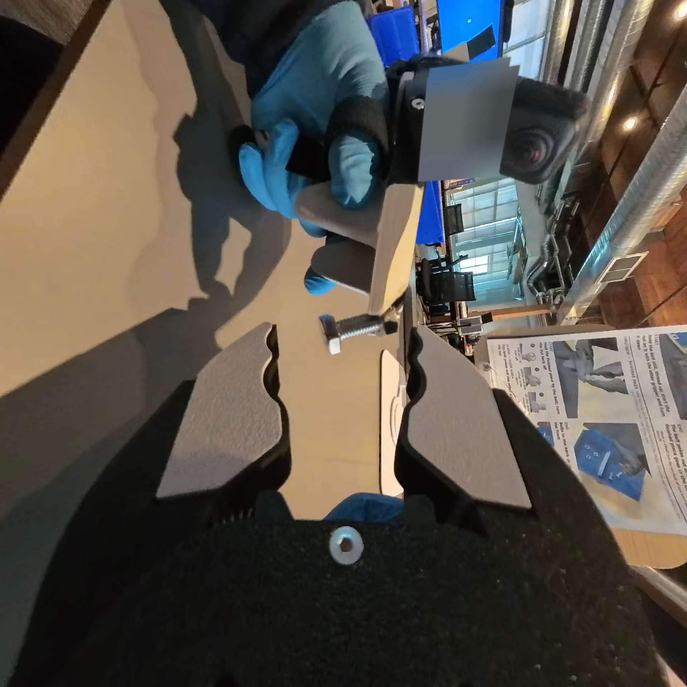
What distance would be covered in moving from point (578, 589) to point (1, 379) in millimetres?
154

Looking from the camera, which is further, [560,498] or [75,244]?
[75,244]

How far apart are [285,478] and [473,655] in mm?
52

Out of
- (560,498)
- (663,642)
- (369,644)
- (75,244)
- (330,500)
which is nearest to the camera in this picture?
(369,644)

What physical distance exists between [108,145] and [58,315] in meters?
0.077

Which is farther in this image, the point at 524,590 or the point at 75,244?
the point at 75,244

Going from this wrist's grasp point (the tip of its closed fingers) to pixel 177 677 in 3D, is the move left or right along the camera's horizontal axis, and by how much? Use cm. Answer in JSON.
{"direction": "left", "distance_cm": 2.2}

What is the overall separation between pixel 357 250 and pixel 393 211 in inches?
2.22

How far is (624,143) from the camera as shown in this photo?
150.72 inches

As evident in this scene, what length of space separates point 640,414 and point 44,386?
2.076 feet

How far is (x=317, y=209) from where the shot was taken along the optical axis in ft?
0.441

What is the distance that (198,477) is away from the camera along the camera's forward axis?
64mm

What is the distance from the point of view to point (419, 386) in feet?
0.317

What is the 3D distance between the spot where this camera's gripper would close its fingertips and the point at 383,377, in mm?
324

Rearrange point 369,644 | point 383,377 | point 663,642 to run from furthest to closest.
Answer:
point 663,642, point 383,377, point 369,644

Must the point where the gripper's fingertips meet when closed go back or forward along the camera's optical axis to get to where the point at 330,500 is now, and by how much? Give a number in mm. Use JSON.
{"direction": "forward", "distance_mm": 126}

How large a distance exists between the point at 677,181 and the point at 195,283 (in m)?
4.260

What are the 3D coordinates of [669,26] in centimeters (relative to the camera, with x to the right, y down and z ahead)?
(343.0, -333.6, 303.1)

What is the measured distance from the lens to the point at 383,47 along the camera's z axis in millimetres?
445

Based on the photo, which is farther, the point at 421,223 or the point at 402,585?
the point at 421,223

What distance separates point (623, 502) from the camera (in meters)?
0.395

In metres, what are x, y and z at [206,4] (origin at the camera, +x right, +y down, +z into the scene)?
(-0.073, -0.180, 0.153)

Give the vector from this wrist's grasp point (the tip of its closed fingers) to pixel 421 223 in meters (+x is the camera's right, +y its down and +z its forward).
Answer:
(0.146, -0.217, 0.398)

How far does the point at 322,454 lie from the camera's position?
0.266 m

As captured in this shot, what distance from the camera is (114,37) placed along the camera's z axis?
0.129m

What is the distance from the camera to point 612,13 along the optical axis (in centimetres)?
343.0

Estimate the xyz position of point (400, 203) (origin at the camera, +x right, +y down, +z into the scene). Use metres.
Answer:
(0.024, -0.059, 0.122)
